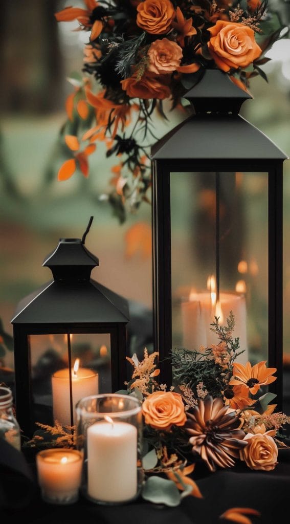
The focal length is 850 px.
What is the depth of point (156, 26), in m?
1.221
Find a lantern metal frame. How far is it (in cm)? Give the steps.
Pixel: (217, 153)
Edges: (208, 69), (280, 405)
Size in the image = √((280 − 208)² + (405 − 69)²) = 344 px
True size ≈ 47.0 cm
Distance from the camera = focal length × true size ÷ size in the image = 850 × 47.0 ÷ 344 = 116.1 cm
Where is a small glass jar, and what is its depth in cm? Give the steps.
Pixel: (110, 448)
Edges: (107, 394), (113, 504)
Size in the image = √((113 − 107)² + (504 − 394)²) = 110 px
True size ≈ 13.4 cm
Distance from the camera = focal length × true size ÷ size in the image = 850 × 13.4 ÷ 110 = 103.5 cm
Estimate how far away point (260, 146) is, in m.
1.149
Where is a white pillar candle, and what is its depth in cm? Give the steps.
Pixel: (112, 461)
Edges: (111, 422), (112, 501)
Size in the image = √((112 − 111)² + (501 − 422)²) = 79 px
True size ≈ 9.5 cm
Distance from the camera = focal length × true size ÷ size in the image = 850 × 9.5 ÷ 79 = 102.2 cm
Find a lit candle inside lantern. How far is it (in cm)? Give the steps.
Pixel: (207, 313)
Edges: (182, 314), (246, 320)
Size in the image = √((246 − 182)² + (320 − 314)²) = 64 px
True size ≈ 8.8 cm
Distance from the camera = focal length × true size ÷ size in the image = 850 × 8.8 ÷ 64 = 116.9 cm
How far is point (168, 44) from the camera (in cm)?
121.9
